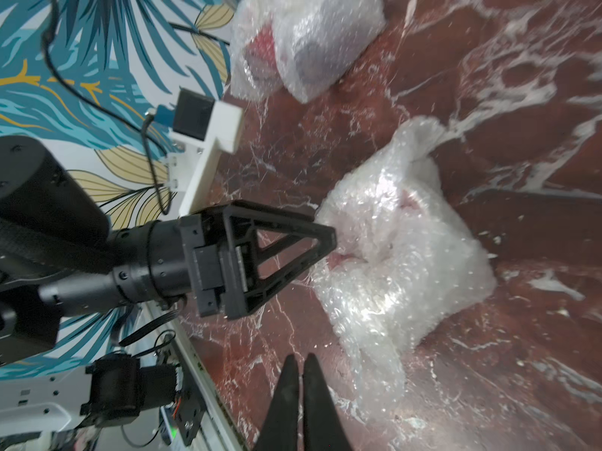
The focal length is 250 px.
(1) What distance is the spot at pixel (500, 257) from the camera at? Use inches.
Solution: 7.7 in.
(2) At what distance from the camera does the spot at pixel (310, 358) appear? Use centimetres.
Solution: Estimated at 9.0 cm.
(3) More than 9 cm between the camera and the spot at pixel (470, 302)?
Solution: Yep
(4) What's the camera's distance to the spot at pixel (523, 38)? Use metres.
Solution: Its depth is about 0.214 m.
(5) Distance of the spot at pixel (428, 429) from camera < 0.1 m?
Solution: Nope
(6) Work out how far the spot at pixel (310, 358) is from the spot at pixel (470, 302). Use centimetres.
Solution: Around 11.9 cm, point to point.
